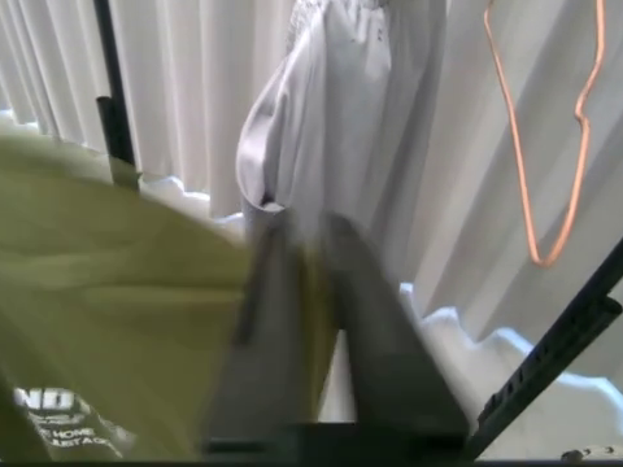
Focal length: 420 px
If I'm looking through this camera, how far away is point [566, 126]?
=> 0.915 m
Please determine how far apart point [451, 131] and point [461, 127] are.
=> 0.025 m
point [570, 257] vs point [196, 92], which is further away
=> Point [196, 92]
How far does point [531, 426] lie from the point of view of this shot?
=> 1.118 m
Along the viewing direction, how far away is point [461, 127]?
=> 1.040 m
If I'm looking through this camera, how far away is point [223, 125]?
=> 1.349 m
does point [451, 131] sit further than 0.7 m away from the lens
=> Yes
dist point [223, 125] to point [196, 92]?
=> 0.147 m
